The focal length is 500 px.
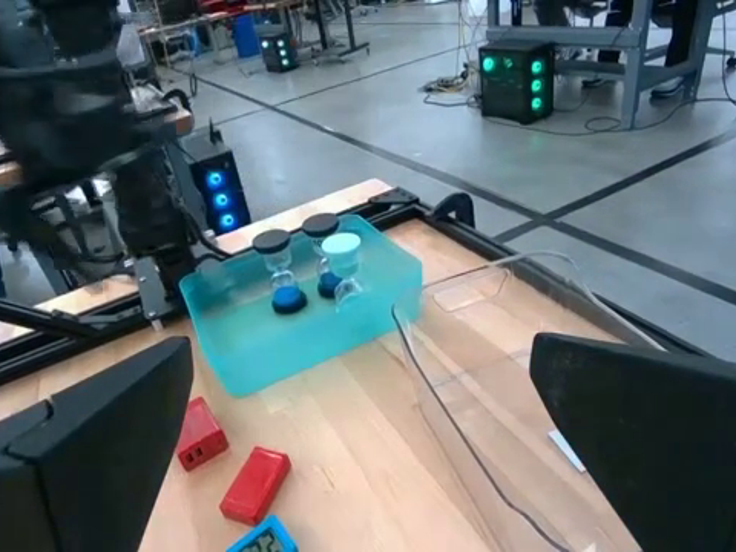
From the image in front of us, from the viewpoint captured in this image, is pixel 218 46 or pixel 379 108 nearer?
pixel 379 108

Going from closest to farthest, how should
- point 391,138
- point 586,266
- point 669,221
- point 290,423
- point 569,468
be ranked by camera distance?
point 569,468 → point 290,423 → point 586,266 → point 669,221 → point 391,138

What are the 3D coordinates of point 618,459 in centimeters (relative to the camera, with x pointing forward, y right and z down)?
(8.6, 4.1, 3.0)

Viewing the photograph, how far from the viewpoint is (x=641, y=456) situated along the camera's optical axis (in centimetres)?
8.1

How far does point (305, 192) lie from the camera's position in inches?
119.00

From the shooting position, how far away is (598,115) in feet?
11.134

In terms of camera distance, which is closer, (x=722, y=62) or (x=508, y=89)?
(x=508, y=89)

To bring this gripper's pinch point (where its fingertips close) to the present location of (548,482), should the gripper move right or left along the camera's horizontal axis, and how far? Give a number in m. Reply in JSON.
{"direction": "right", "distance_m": 0.137}

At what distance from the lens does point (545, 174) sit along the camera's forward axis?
109.78 inches

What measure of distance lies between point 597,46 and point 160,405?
357.3 cm

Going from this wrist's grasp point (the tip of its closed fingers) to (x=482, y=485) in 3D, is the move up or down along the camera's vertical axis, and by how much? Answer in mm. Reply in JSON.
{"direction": "down", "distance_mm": 147}

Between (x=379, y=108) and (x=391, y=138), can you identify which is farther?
(x=379, y=108)

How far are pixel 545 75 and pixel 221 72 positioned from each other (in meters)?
4.061

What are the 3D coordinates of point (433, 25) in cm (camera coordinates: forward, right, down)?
(623.9, 79.4, -311.5)

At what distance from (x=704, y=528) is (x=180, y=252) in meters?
0.637

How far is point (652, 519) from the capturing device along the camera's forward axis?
0.080m

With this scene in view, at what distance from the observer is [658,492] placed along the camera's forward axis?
7.9 cm

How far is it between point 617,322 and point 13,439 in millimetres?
538

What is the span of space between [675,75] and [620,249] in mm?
1826

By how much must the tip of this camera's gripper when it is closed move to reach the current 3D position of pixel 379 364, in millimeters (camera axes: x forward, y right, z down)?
(422, 11, 75)

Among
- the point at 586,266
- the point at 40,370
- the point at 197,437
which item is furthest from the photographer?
the point at 586,266

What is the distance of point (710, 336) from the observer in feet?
5.399

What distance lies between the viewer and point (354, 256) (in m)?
0.558

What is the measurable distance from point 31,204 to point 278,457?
0.278 meters

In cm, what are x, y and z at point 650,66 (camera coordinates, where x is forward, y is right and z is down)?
(319.4, 172.2, -128.3)

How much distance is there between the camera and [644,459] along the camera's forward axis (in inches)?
3.18

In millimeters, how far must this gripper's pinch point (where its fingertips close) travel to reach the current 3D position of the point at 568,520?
336
